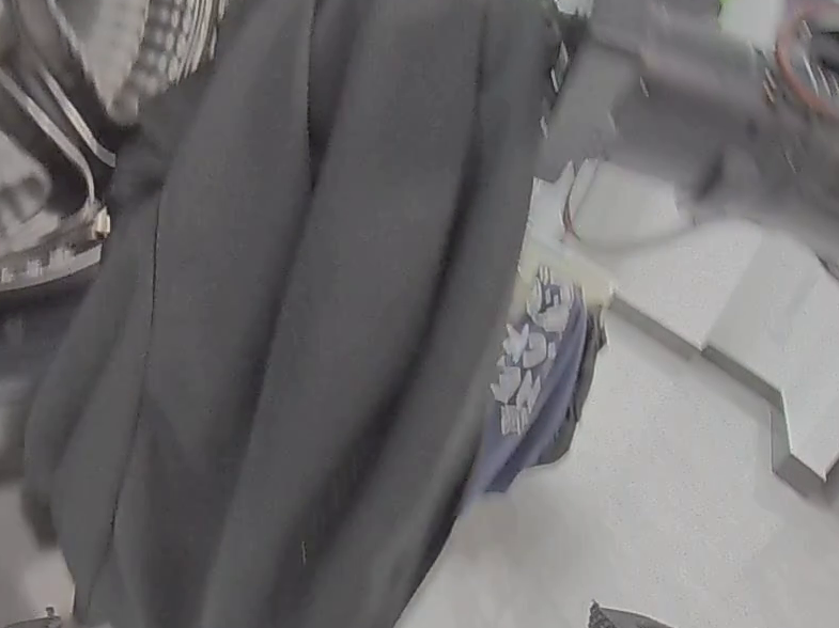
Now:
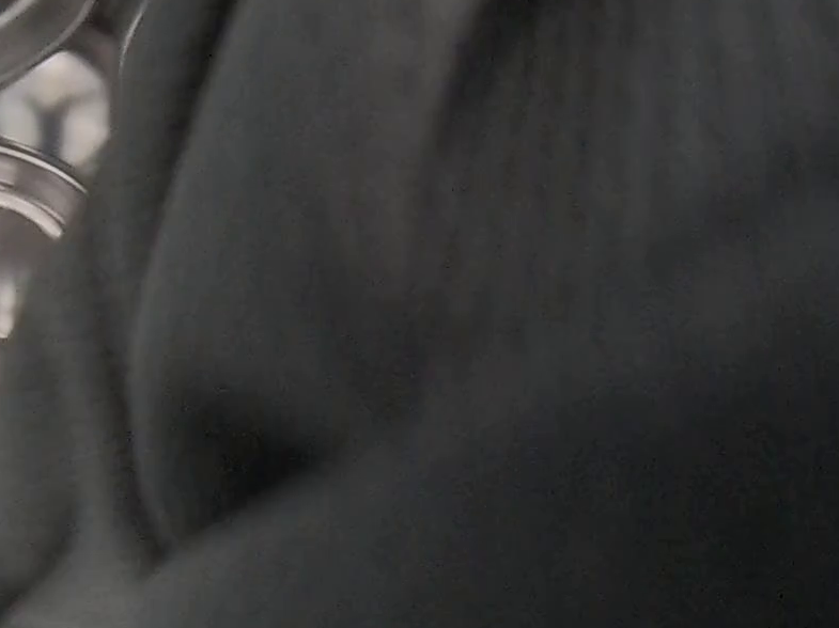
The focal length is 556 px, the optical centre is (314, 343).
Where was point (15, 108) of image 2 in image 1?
out of view
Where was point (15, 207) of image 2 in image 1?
out of view
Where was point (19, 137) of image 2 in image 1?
out of view
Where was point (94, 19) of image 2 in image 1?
out of view
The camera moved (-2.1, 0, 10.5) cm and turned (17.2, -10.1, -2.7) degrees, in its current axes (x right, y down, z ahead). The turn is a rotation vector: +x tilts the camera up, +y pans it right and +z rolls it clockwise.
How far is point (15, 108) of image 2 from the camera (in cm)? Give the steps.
Match in image 1: out of view, so can't triangulate
Depth ≈ 33.9 cm
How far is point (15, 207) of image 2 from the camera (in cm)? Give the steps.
Match in image 1: out of view, so can't triangulate
Depth ≈ 37.0 cm
